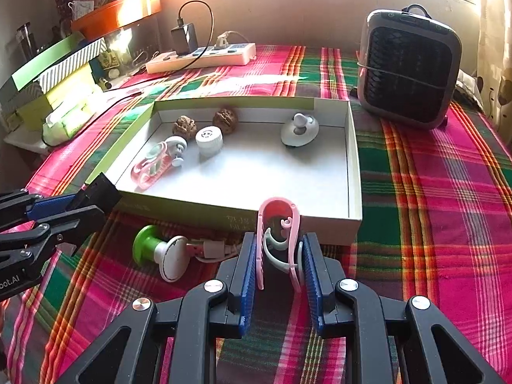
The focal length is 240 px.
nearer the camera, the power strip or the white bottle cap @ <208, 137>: the white bottle cap
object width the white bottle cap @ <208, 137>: 2.6 cm
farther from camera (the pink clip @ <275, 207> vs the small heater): the small heater
